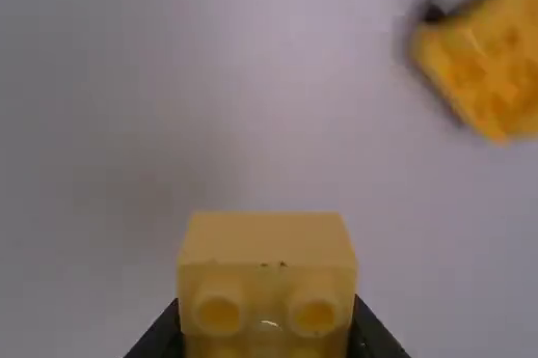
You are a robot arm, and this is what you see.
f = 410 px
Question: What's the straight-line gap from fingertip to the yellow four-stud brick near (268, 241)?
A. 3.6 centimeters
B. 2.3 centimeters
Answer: B

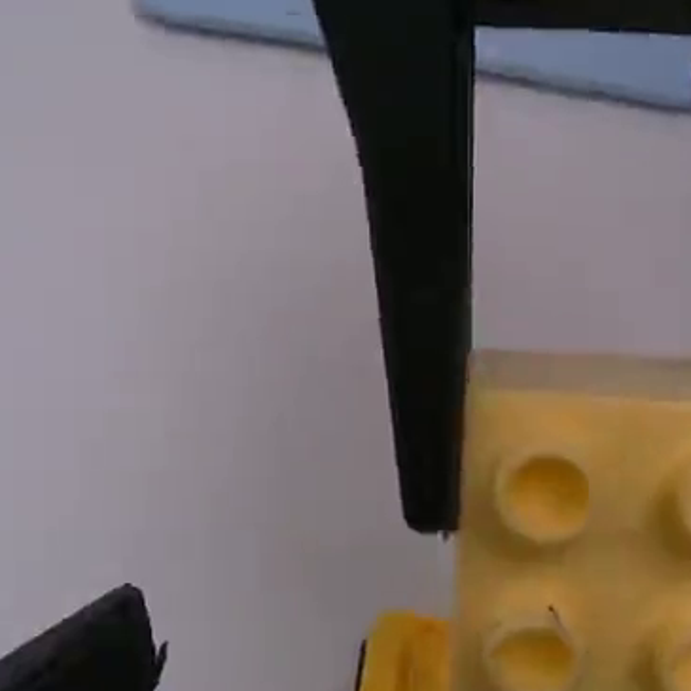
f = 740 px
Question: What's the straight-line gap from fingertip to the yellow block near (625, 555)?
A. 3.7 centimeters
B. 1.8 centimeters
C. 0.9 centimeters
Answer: A

